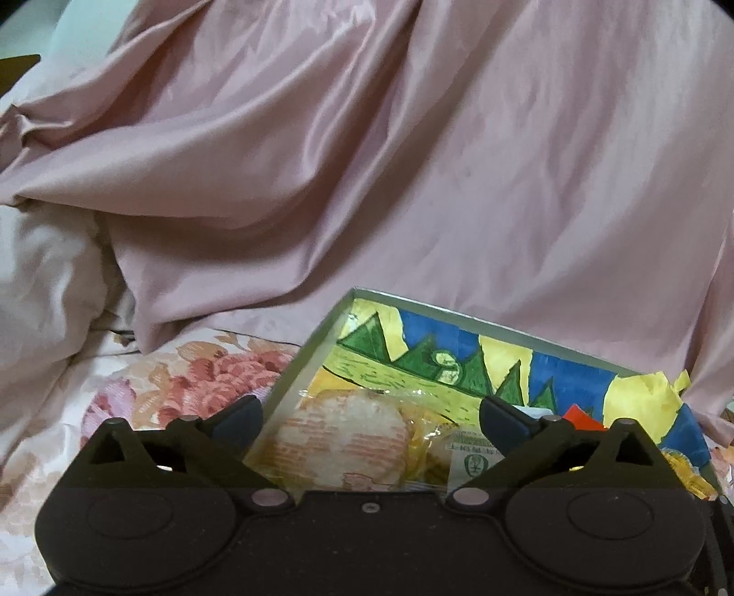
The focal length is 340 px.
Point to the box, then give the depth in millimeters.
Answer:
[317,349], 244 millimeters

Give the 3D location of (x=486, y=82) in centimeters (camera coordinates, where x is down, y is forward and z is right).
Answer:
(-27.8, 32.2, 13.7)

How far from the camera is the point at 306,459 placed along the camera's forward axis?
0.16 meters

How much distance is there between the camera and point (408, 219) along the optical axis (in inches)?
15.40

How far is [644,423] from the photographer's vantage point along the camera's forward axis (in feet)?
0.79

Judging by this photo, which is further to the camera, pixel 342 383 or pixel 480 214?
pixel 480 214

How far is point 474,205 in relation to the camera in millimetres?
369

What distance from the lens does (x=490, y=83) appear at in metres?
0.32

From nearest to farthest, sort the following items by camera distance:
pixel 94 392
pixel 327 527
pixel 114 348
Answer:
1. pixel 327 527
2. pixel 94 392
3. pixel 114 348

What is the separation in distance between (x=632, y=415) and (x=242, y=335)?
37.3 cm

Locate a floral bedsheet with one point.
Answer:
[152,390]

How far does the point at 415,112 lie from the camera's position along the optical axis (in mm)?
254

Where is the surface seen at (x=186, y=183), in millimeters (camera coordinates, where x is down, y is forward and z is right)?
(-95, 208, -133)

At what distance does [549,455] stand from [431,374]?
0.20 meters

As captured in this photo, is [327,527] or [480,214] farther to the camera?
[480,214]

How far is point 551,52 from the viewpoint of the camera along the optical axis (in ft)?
0.91

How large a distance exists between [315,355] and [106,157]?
21.2 centimetres

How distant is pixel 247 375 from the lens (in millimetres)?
234

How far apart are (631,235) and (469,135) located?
226 millimetres
